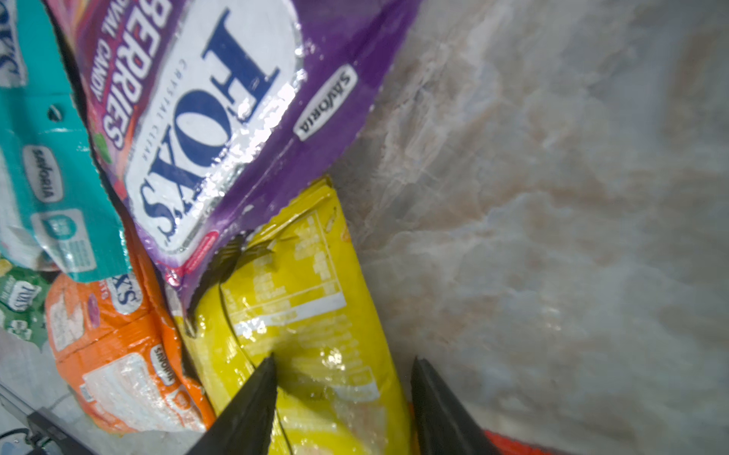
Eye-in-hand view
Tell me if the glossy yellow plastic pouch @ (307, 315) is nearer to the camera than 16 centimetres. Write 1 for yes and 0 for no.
1

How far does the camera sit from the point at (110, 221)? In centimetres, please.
12.0 centimetres

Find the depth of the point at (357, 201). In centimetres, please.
9.2 centimetres

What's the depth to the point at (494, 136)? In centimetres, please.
7.1 centimetres

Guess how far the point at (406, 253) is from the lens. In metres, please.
0.089 metres

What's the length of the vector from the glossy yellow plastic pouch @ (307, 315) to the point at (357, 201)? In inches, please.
1.6 inches

